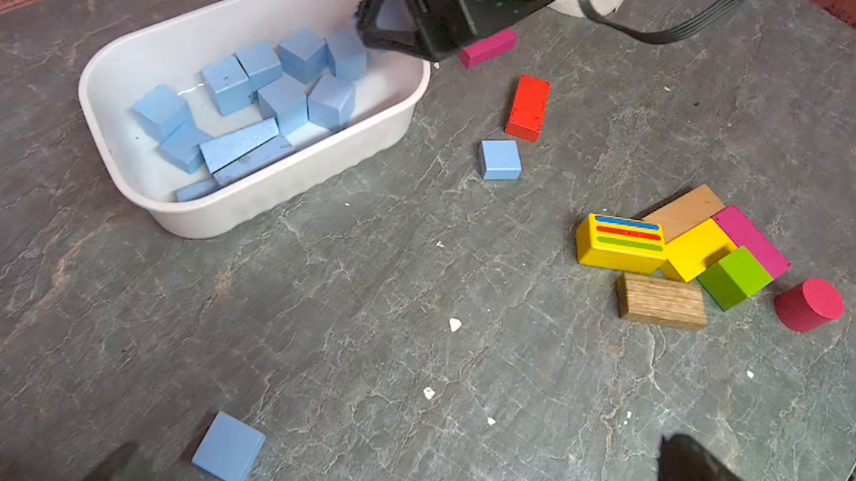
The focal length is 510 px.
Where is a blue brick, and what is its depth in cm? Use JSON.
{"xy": [161, 109], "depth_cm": 40.4}
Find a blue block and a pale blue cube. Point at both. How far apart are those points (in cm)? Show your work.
Blue block: pixel (226, 454), depth ≈ 29.9 cm
Pale blue cube: pixel (302, 49), depth ≈ 45.2 cm
Difference in the image plane ≈ 25.6 cm
Depth difference = 45.2 - 29.9 = 15.3 cm
Straight-line distance = √(difference in the image plane² + depth difference²) = √(25.6² + 15.3²) = 29.8 cm
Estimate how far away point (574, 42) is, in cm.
53.6
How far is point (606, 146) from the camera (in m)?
0.466
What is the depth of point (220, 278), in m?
0.369
